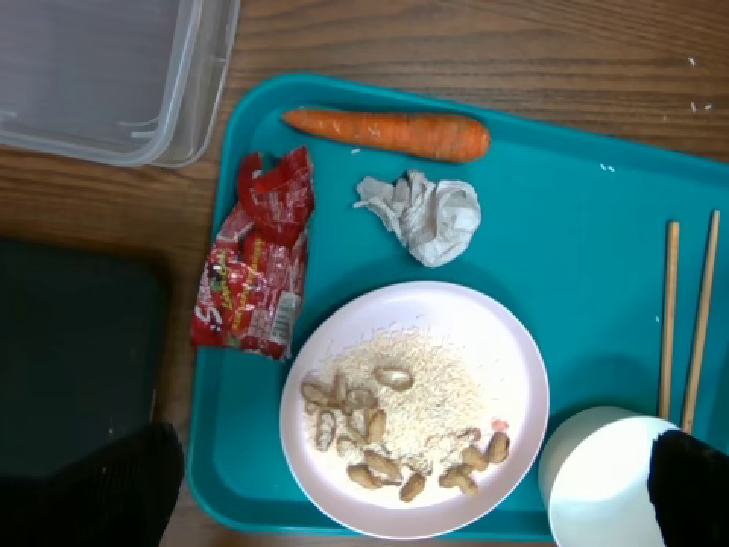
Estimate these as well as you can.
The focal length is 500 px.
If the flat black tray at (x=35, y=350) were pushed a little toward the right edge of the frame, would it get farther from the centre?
No

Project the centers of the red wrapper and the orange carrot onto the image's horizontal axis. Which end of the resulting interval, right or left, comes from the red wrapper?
Left

